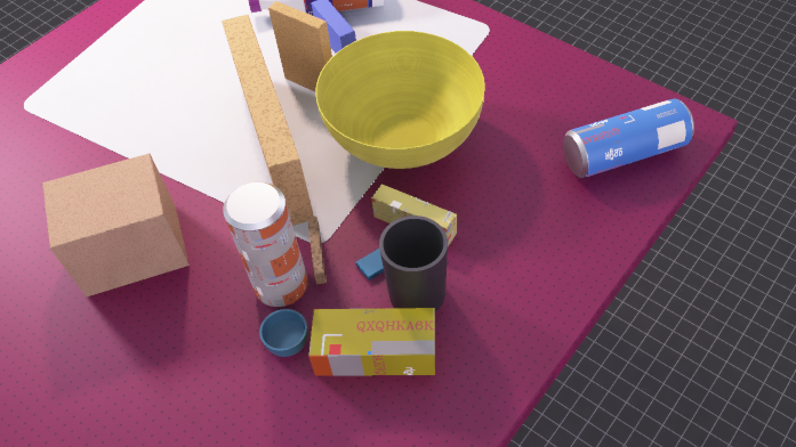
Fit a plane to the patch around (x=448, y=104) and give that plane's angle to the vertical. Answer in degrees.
48°
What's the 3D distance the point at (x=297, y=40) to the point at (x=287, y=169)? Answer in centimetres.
20.3cm
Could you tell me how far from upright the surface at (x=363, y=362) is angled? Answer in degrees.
0°
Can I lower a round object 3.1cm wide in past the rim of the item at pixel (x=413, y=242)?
yep
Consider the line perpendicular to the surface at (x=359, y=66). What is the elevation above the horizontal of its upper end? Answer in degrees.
22°
